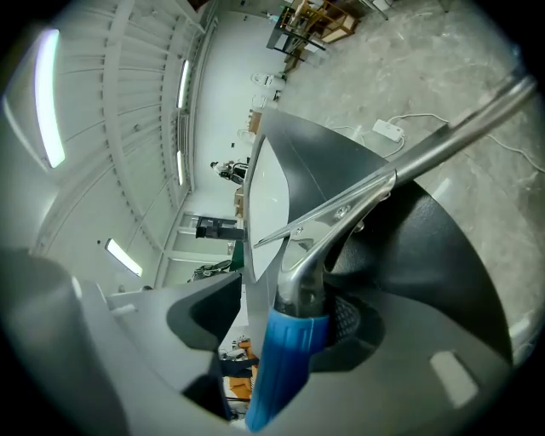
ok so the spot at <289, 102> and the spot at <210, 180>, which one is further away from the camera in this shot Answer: The spot at <210, 180>
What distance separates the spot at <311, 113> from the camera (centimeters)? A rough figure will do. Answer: 150 centimetres
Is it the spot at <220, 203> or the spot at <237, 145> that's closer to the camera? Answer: The spot at <237, 145>
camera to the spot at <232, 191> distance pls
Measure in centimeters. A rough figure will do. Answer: 574 centimetres
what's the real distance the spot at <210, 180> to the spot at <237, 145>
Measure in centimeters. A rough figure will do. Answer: 201 centimetres
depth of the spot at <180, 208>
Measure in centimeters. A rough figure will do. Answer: 451 centimetres
